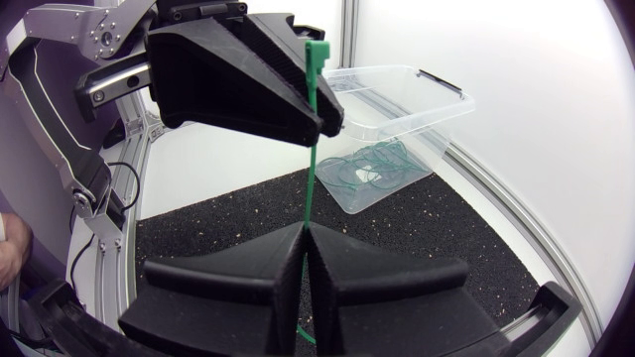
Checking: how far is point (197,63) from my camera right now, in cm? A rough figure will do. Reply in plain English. The range from the camera to point (197,63) is 8cm.
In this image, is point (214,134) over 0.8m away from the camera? No.
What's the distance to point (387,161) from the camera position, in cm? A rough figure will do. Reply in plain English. Point (387,161) has a depth from the camera of 34cm.
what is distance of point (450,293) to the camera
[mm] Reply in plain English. Point (450,293) appears at a camera distance of 36mm.
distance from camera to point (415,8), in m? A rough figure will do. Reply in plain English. Point (415,8) sits 0.43m from the camera.
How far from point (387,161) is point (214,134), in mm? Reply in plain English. The straight-line distance between point (214,134) and point (387,161) is 436mm.
